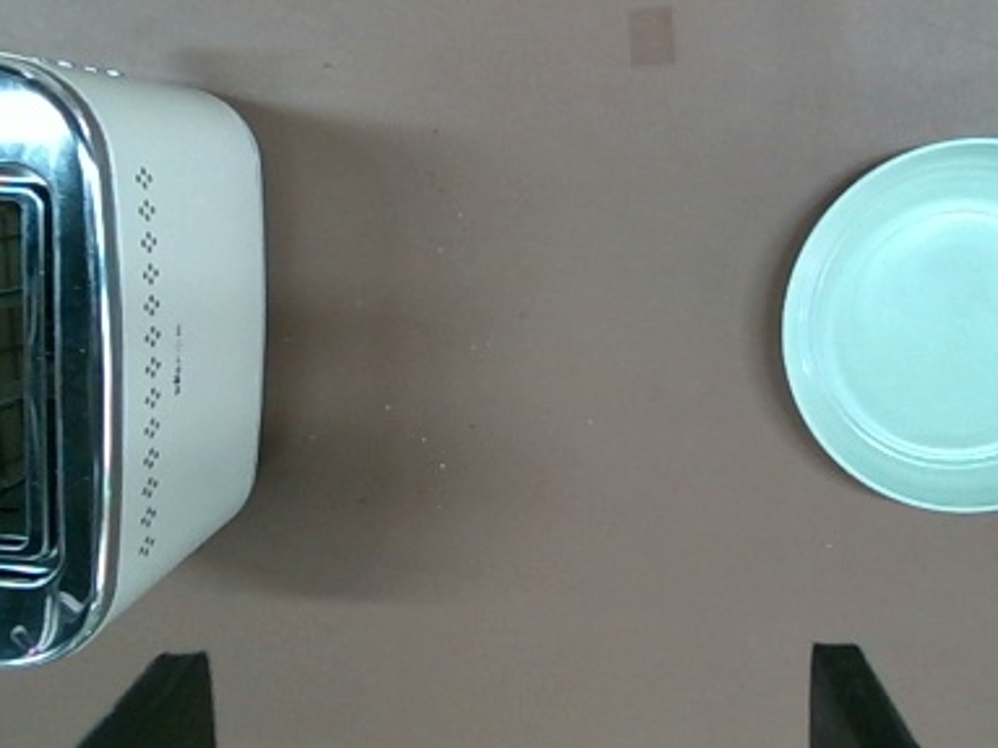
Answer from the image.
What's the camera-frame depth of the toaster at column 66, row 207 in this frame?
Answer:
15.0 inches
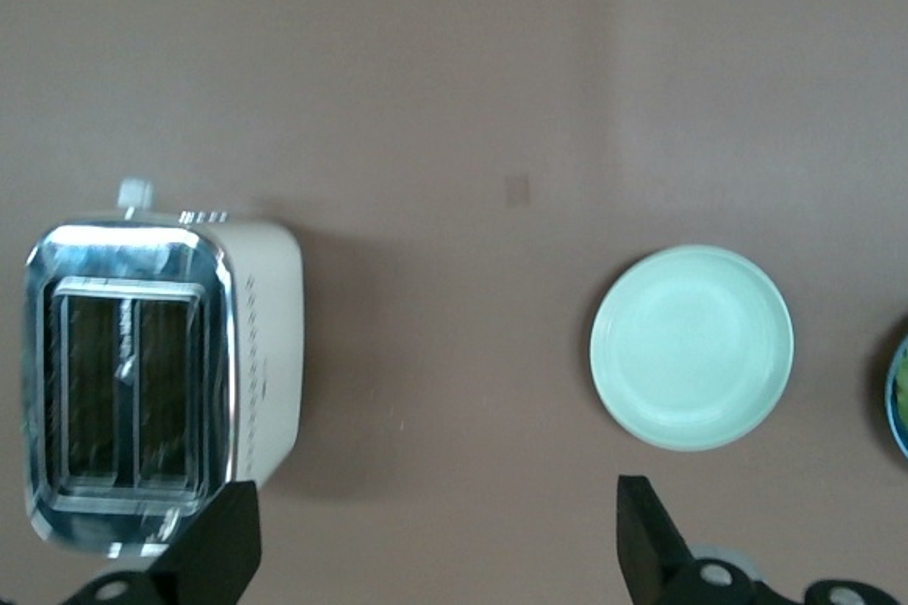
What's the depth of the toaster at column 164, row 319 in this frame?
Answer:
16.9 inches
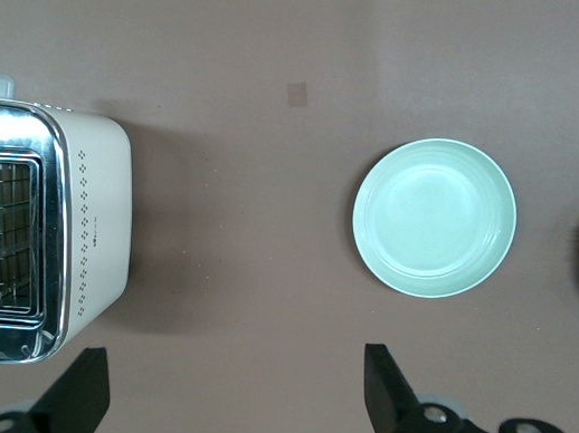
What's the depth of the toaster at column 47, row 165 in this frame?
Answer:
15.1 inches
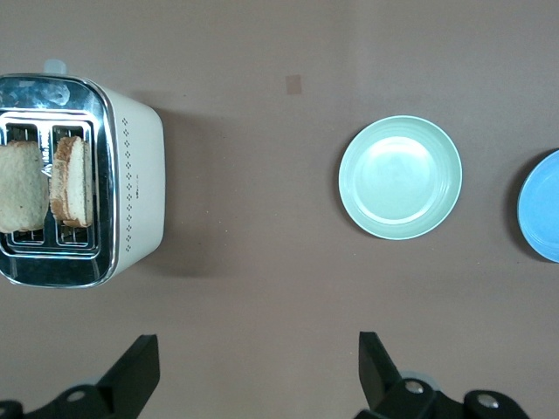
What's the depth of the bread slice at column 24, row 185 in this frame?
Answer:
15.0 inches
